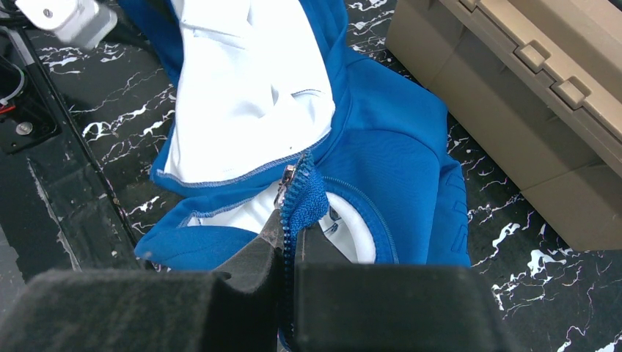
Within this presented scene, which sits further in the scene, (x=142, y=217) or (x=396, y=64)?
(x=396, y=64)

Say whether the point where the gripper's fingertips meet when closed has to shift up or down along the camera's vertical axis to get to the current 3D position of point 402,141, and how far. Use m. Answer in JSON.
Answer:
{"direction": "up", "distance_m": 0.060}

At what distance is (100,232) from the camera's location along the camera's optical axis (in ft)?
1.29

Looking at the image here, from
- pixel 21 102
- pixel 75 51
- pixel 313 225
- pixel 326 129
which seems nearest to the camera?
pixel 313 225

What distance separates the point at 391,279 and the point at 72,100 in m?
0.55

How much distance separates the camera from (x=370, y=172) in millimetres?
356

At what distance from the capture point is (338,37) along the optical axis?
418 mm

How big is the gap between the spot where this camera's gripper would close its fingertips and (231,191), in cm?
23.2

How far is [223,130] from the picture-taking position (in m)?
0.39

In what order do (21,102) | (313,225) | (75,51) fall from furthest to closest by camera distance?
(75,51) > (21,102) > (313,225)

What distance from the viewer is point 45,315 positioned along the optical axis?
3.1cm

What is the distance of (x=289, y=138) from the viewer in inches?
14.83

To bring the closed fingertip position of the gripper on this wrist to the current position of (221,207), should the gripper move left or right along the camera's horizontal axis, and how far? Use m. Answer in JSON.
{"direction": "left", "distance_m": 0.091}

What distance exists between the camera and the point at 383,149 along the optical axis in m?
0.36

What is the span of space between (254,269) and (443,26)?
0.42m

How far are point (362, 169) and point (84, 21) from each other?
0.927ft

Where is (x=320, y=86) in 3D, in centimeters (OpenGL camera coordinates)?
(1.1, 11.6, -39.9)

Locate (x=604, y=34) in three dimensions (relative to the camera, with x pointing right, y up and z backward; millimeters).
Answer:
(251, 124, -270)

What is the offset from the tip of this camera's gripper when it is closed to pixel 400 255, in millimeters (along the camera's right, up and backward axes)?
(94, -56, -158)

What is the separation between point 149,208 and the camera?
1.329 ft

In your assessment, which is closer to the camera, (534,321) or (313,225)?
(313,225)

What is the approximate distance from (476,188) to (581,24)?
0.752 feet

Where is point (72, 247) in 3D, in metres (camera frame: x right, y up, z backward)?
(-0.292, -0.084, -0.385)

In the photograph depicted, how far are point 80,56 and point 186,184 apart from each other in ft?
0.92

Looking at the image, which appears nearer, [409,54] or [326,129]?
[326,129]

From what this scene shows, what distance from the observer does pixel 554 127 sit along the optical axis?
345 mm

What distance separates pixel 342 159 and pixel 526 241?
0.28m
